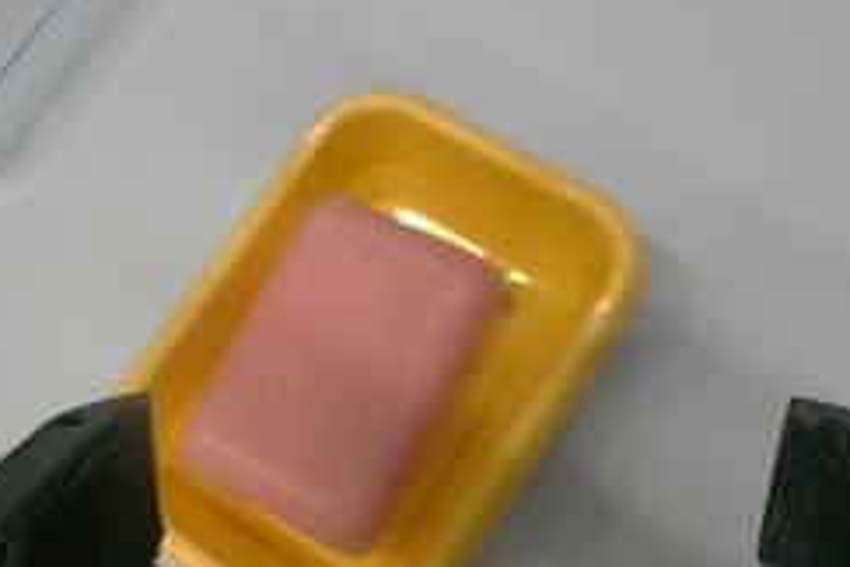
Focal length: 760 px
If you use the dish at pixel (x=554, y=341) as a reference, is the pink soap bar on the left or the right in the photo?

left

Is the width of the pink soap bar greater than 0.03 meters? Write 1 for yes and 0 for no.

1

